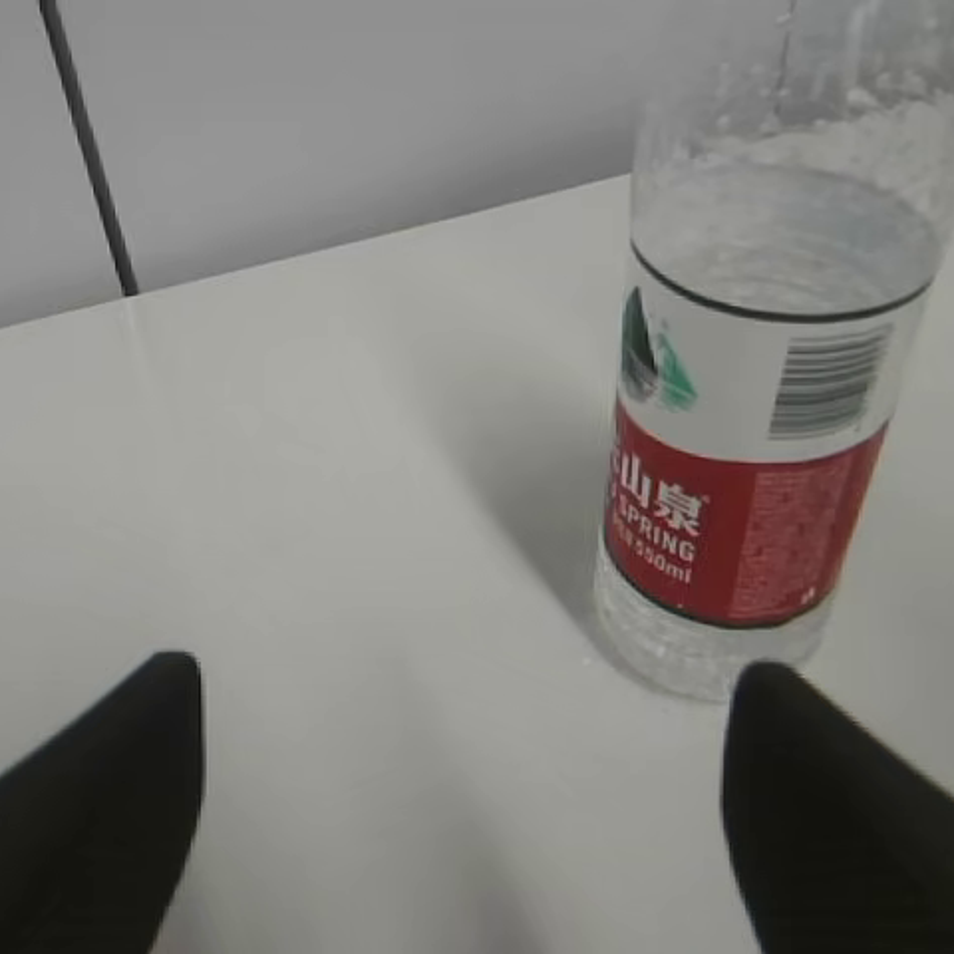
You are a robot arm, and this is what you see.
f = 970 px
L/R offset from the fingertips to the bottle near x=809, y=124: Right: 59mm
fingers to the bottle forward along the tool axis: 82mm
